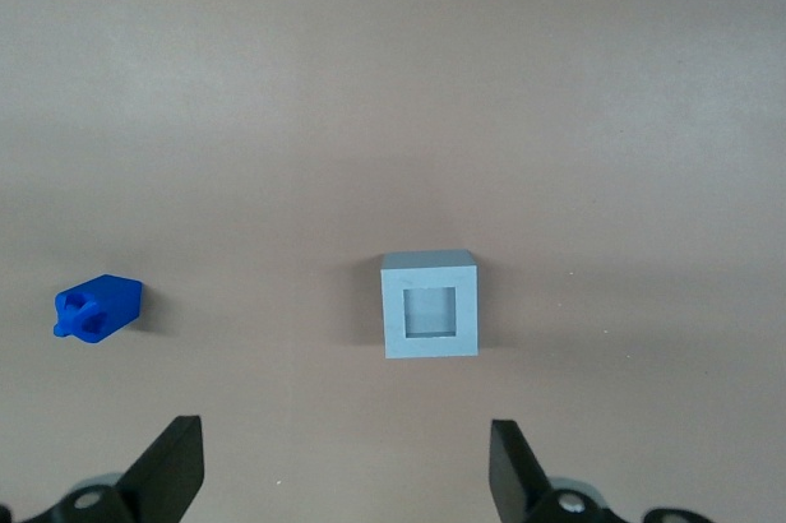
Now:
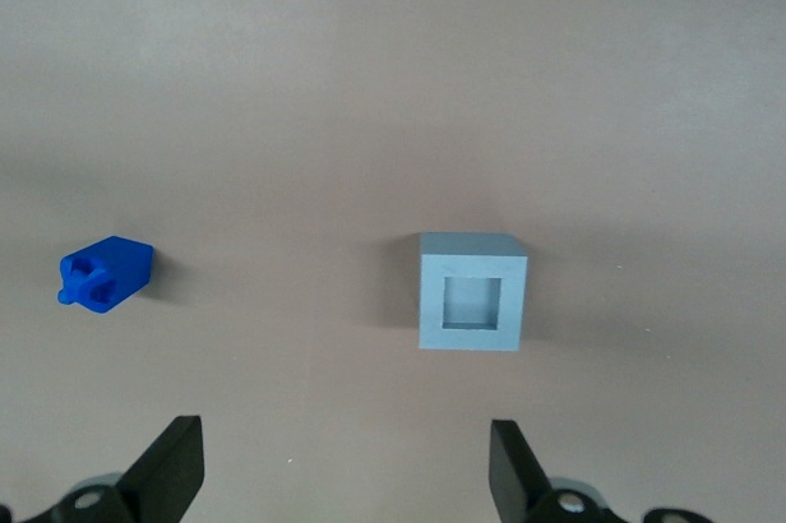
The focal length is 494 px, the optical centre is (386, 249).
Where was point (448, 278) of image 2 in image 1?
[407, 290]
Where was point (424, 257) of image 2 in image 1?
[383, 272]
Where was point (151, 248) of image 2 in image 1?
[140, 283]
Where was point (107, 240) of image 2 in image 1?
[99, 278]
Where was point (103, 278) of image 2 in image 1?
[95, 310]
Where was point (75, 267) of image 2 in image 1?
[69, 301]
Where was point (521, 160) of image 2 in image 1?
[469, 181]
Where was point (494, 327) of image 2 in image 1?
[453, 333]
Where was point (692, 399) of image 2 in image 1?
[656, 396]
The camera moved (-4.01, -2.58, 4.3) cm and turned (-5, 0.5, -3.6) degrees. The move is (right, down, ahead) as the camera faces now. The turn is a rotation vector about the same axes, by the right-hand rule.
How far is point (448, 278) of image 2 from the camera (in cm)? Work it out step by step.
Match in image 1: (407, 290)
Lens distortion: small
Corrected for the turn = (407, 290) rotated by (5, -0.5, 3.6) degrees = (401, 248)
Shift in x = 401 - 448 = -47 px
Pixels from centre = 401 - 386 = 15 px
Depth = (focal length · move right - pixels from centre · move ahead) / shift = (494 · (-4.01) - 15 · 4.3) / (-47) = (-1980.94 - 64.5) / (-47) = -2045.44 / (-47) = 43.5 cm
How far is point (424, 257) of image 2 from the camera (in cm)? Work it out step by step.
Match in image 1: (383, 272)
Lens distortion: small
Corrected for the turn = (383, 272) rotated by (5, -0.5, 3.6) degrees = (379, 229)
Shift in x = 379 - 424 = -45 px
Pixels from centre = 379 - 386 = -7 px
Depth = (focal length · move right - pixels from centre · move ahead) / shift = (494 · (-4.01) - (-7) · 4.3) / (-45) = (-1980.94 - (-30.1)) / (-45) = -1950.84 / (-45) = 43.4 cm
